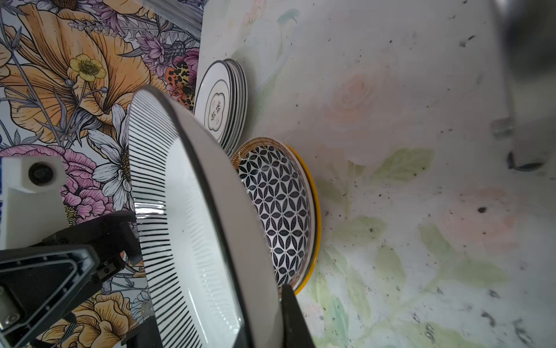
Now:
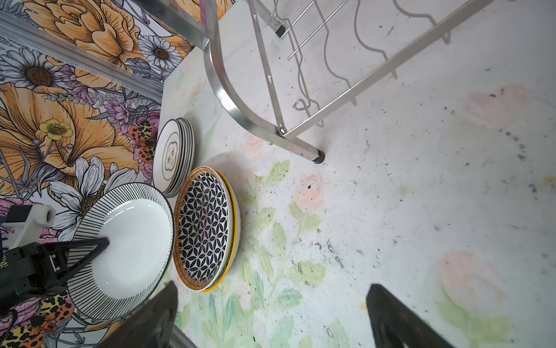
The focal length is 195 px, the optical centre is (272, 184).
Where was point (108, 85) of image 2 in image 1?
[139, 11]
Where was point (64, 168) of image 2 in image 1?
[100, 115]
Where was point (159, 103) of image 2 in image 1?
[197, 39]
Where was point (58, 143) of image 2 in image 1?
[92, 85]
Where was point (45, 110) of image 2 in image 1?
[74, 42]
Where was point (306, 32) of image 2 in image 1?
out of view
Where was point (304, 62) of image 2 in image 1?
out of view
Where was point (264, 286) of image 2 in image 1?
[349, 323]
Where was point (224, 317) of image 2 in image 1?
hidden
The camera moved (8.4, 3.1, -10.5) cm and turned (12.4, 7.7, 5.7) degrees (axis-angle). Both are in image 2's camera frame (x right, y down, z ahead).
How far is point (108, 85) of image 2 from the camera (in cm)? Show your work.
Match in image 1: (139, 11)
Lens distortion: small, but non-square pixels can throw off triangulation
Depth ≈ 67.9 cm
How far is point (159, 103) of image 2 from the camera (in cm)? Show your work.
Match in image 1: (197, 39)
Lens distortion: small, but non-square pixels can throw off triangulation
Depth ≈ 79.7 cm
